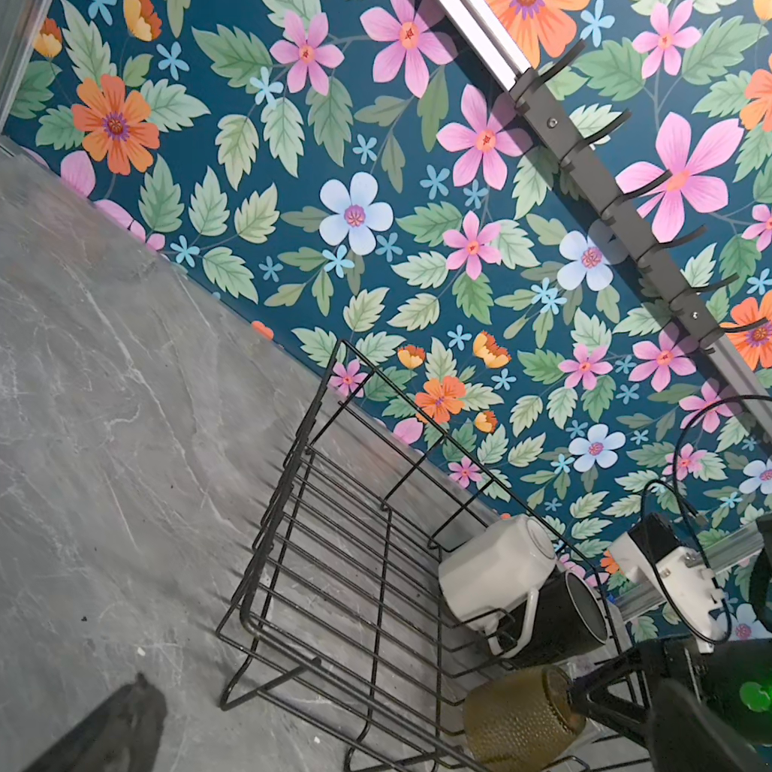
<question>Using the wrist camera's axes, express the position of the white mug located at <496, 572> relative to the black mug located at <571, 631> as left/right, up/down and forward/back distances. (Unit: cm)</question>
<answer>left: 8.2 centimeters, up: 6.2 centimeters, back: 1.4 centimeters</answer>
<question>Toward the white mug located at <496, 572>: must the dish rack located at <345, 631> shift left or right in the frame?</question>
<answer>right</answer>
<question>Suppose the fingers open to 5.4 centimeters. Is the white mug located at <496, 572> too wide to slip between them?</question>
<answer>yes</answer>
